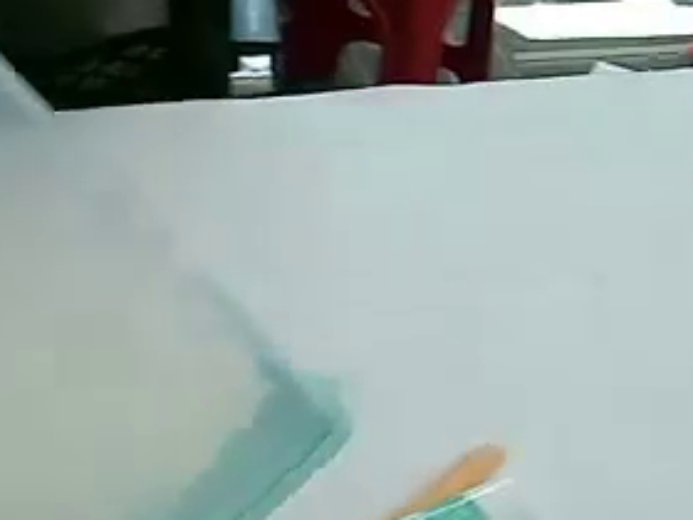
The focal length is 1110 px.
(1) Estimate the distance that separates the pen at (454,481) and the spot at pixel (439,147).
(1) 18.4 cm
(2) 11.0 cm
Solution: 1
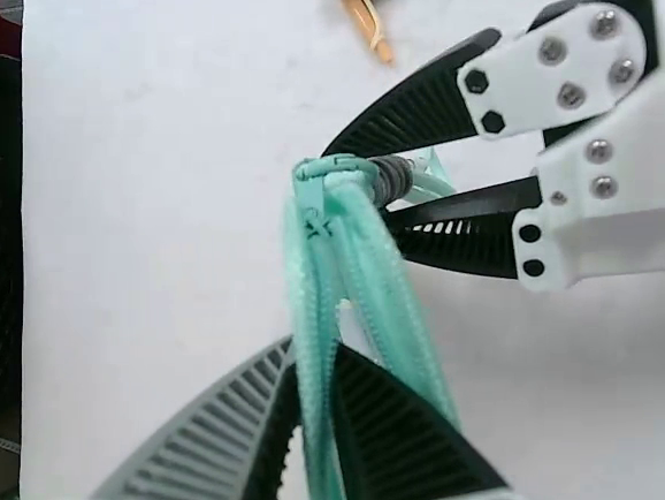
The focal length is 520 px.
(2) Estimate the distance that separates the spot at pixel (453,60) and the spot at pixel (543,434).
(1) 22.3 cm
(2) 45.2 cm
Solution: 1
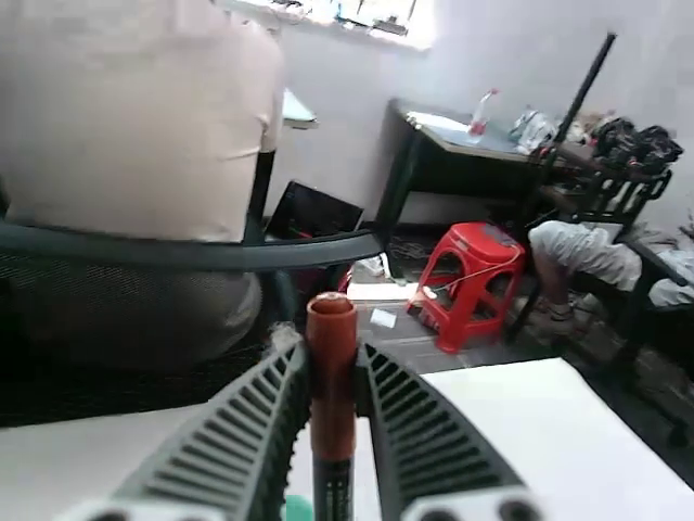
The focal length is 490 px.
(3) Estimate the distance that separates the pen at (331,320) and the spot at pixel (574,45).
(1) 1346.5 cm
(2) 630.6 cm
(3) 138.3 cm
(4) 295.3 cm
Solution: 4
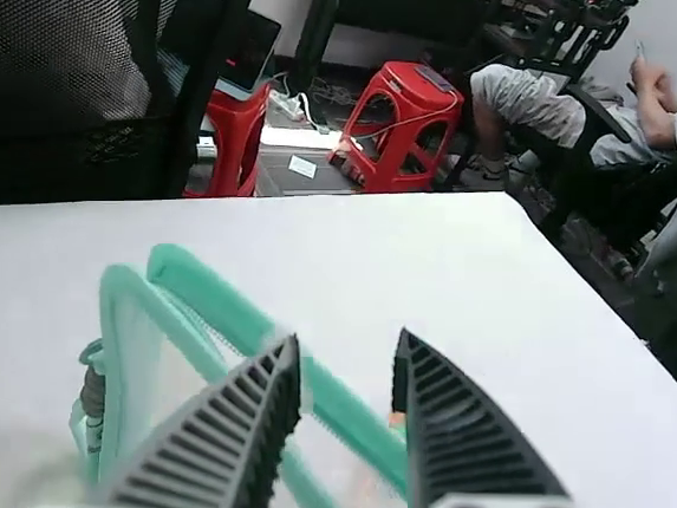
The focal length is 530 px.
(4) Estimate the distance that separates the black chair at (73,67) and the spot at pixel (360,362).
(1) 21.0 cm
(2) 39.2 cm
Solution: 2
